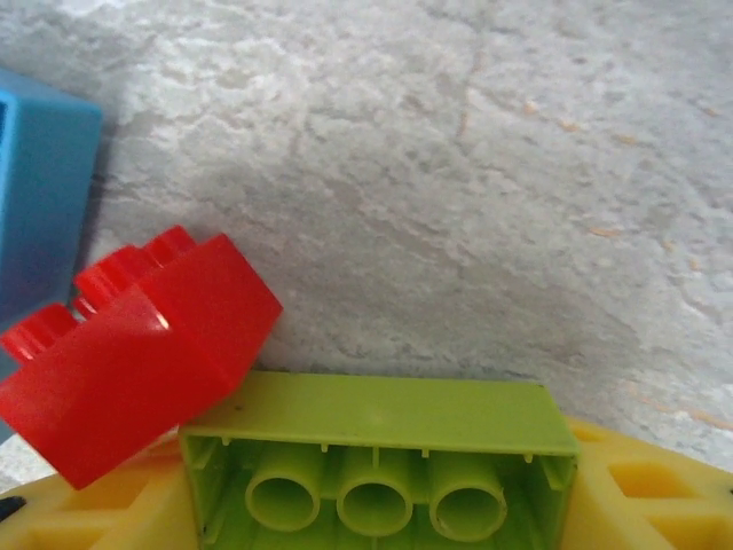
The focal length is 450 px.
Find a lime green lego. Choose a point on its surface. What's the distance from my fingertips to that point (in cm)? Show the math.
Where the fingertips would meet: at (373, 444), depth: about 9.3 cm
Lime green lego: at (309, 461), depth: about 7.4 cm
Forward = object depth - fingertip depth = 7.4 - 9.3 = -1.9 cm
Right of the fingertips: about -1.1 cm
Down from the fingertips: about -0.4 cm
Total distance = sqrt(forward^2 + right^2 + down^2) = sqrt((-1.9)^2 + (-1.1)^2 + (-0.4)^2) = 2.2 cm
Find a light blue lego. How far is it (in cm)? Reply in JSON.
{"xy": [49, 128], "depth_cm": 6.4}
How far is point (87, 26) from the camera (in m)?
0.076
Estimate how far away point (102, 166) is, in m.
0.083
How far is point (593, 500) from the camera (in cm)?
6.0
